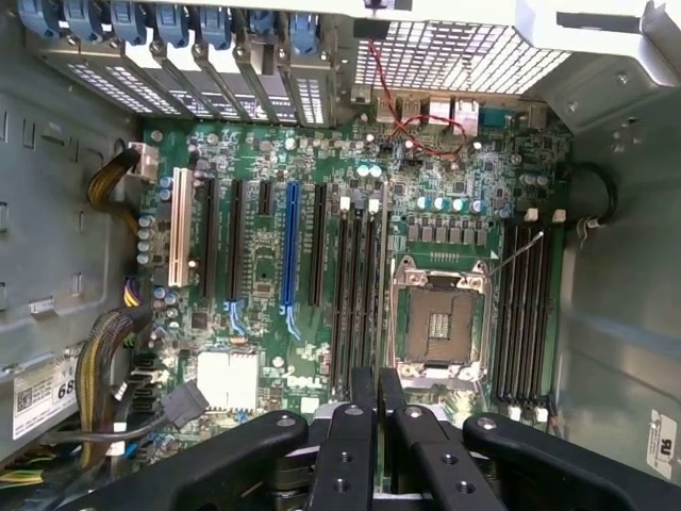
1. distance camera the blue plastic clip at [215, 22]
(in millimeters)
187 millimetres
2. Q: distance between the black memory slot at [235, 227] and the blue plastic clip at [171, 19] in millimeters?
146 millimetres
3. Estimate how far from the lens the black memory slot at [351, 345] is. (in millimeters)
317 millimetres
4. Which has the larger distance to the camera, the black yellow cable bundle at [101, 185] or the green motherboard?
the green motherboard
